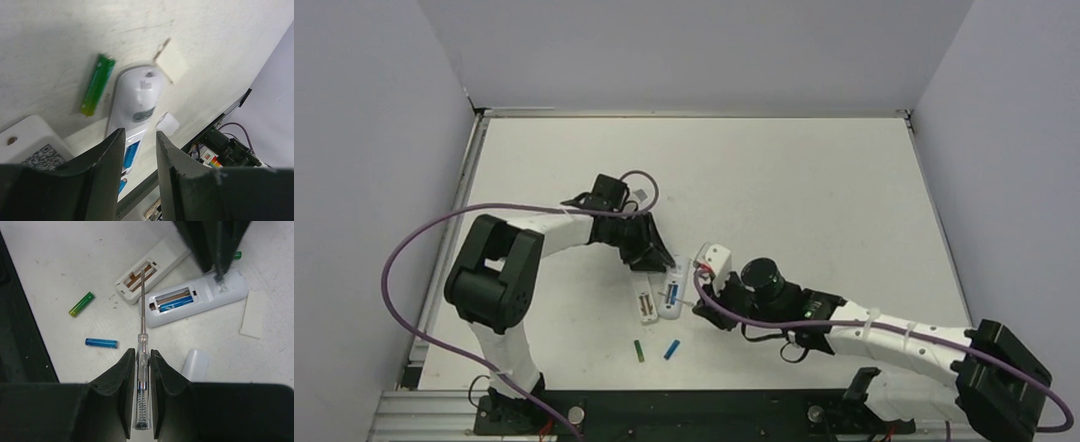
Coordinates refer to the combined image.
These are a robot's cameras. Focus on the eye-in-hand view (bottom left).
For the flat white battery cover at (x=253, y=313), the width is 2.5 cm.
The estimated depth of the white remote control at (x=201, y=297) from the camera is 22.8 cm.
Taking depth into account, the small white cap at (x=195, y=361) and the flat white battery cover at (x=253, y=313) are 9.9 cm apart.
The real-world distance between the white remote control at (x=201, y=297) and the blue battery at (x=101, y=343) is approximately 14.4 cm.
